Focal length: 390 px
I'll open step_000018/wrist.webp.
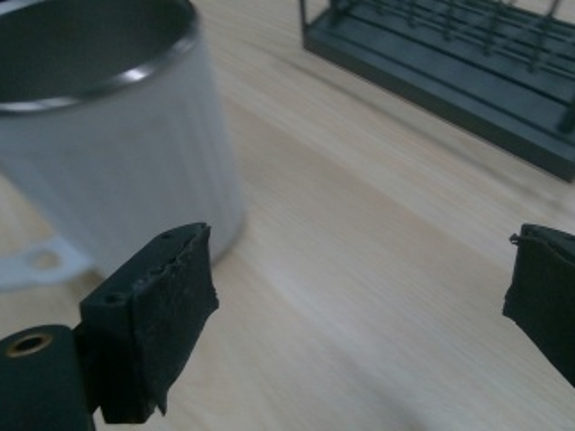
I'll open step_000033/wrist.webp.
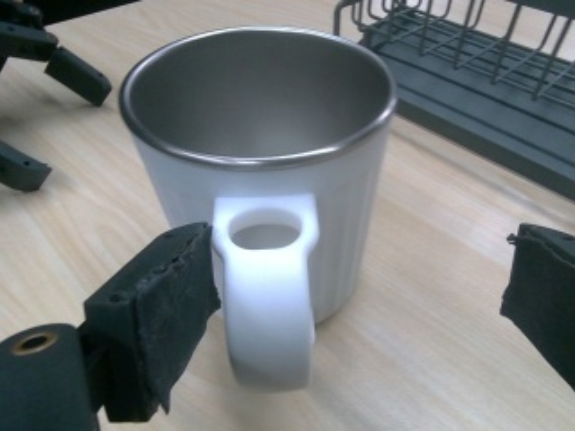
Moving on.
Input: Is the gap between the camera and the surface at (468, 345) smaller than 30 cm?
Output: yes
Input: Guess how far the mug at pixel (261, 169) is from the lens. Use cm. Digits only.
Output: 11.4
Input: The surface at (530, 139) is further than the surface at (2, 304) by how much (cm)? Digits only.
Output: 4.5
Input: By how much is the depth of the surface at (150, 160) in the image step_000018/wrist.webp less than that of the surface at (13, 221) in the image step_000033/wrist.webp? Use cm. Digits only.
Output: 9.2
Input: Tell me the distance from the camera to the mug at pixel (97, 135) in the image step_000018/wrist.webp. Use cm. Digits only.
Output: 12.1
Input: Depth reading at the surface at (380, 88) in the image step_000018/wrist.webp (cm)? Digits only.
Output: 27.8
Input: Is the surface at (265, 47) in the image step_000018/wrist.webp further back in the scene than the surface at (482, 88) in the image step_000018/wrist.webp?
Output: yes
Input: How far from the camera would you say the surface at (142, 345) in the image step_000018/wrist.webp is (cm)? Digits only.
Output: 6.8
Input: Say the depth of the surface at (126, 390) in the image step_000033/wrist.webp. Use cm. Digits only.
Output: 6.8
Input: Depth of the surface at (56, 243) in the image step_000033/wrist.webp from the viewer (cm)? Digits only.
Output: 21.7
